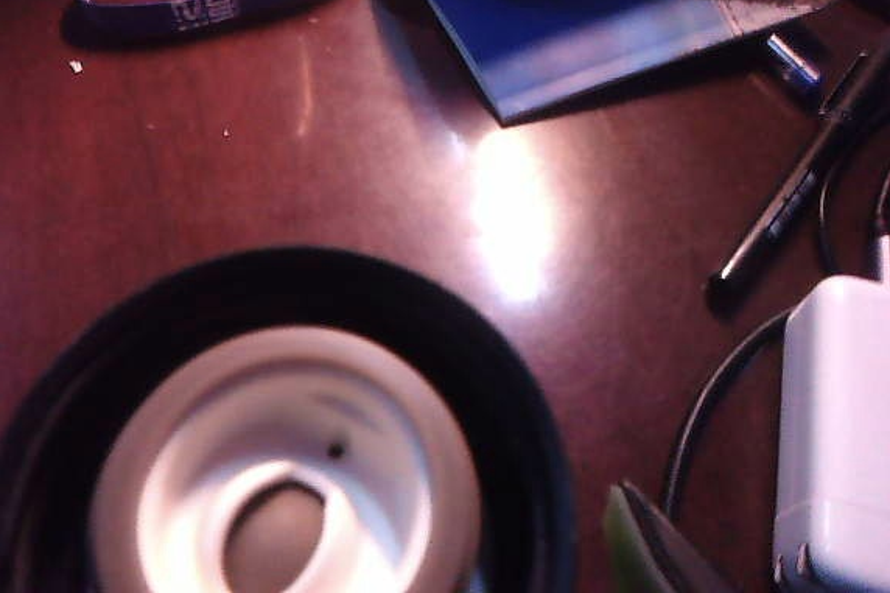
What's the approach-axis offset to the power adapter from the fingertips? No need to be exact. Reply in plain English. About 3 centimetres along the axis.
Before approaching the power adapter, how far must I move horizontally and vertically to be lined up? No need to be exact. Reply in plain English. 10 centimetres to the right and 5 centimetres down in the gripper's own frame.
